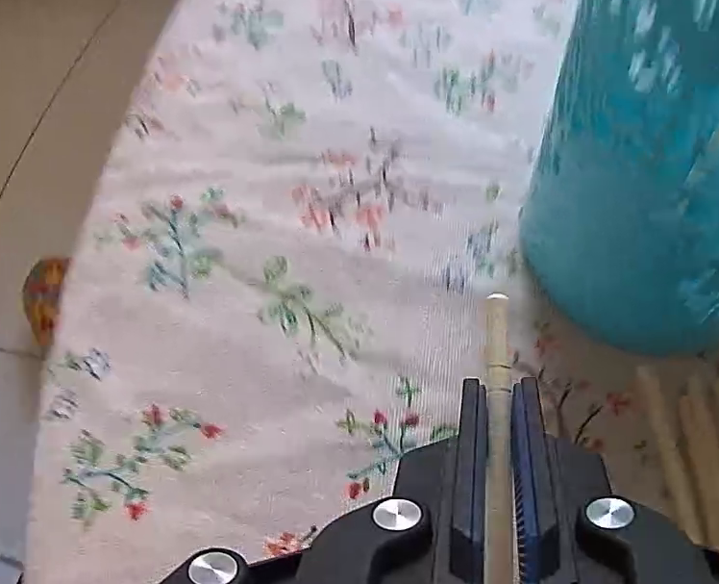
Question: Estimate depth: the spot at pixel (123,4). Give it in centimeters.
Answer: 98.9

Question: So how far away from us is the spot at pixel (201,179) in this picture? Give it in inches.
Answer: 8.8

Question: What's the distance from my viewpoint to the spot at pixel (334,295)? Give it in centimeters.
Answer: 20.1

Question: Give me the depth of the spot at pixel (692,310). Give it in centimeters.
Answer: 15.9

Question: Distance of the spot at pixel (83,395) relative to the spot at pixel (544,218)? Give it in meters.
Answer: 0.164

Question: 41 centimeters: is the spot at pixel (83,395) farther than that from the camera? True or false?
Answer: False.

